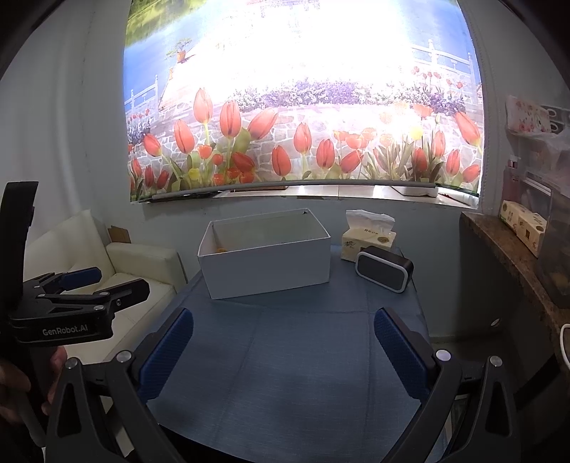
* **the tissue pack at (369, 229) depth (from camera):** 54.1 centimeters
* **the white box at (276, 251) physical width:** 27.9 centimeters
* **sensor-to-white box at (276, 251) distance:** 44.9 centimeters
